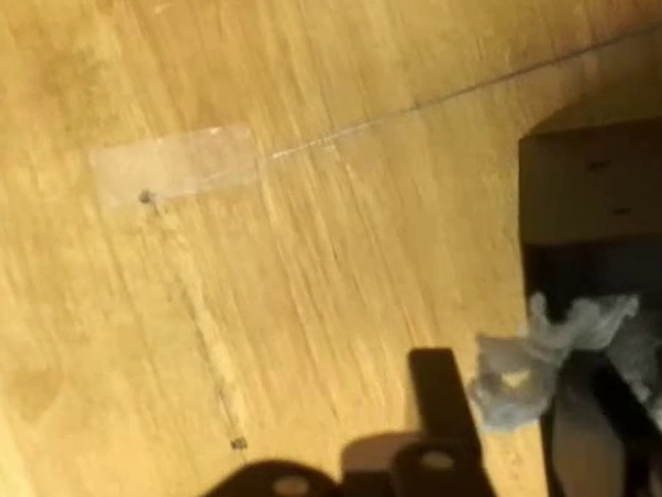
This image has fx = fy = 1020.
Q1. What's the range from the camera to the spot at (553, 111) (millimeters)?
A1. 294 millimeters

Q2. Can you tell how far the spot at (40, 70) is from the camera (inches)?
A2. 12.6 inches

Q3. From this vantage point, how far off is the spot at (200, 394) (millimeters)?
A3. 337 millimeters

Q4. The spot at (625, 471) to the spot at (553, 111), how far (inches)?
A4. 6.9 inches

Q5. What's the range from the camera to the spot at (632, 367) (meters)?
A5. 0.187 meters

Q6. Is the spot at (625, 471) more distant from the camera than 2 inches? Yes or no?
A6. yes

